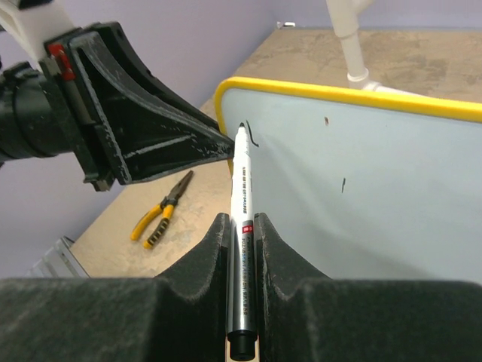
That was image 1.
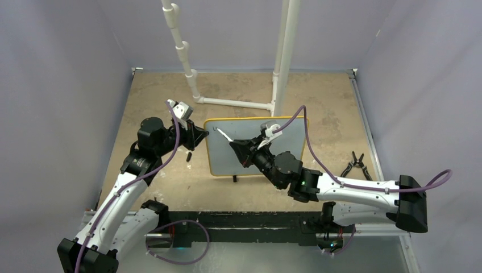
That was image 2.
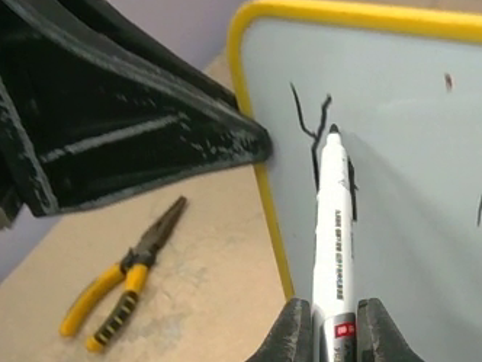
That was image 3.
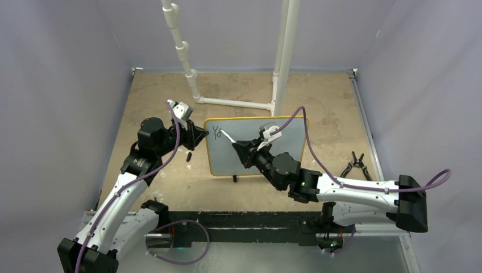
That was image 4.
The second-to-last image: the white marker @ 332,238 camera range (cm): 15.6
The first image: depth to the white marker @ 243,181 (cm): 16.2
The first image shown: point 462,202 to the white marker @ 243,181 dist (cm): 10.1
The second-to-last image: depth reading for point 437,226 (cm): 19.5
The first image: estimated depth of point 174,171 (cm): 23.8
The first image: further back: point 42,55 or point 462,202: point 42,55
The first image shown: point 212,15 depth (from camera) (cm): 73.6
